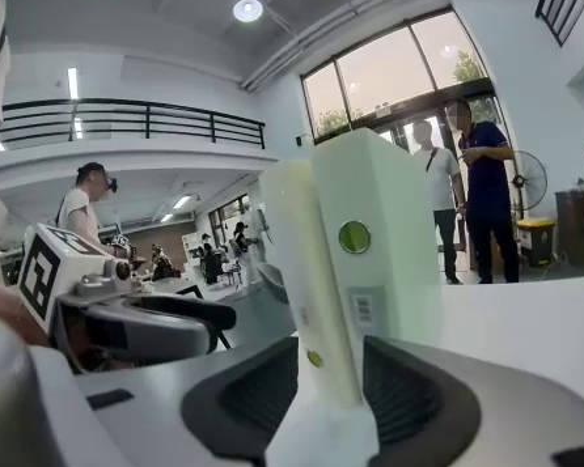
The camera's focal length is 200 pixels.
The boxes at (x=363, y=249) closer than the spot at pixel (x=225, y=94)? yes
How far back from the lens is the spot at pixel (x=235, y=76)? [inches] ~158.0 in
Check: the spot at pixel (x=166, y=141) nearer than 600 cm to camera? yes
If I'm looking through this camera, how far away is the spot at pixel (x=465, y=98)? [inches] ~75.2 in
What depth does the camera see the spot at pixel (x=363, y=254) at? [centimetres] ~15.7 cm
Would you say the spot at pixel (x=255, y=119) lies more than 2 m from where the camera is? yes
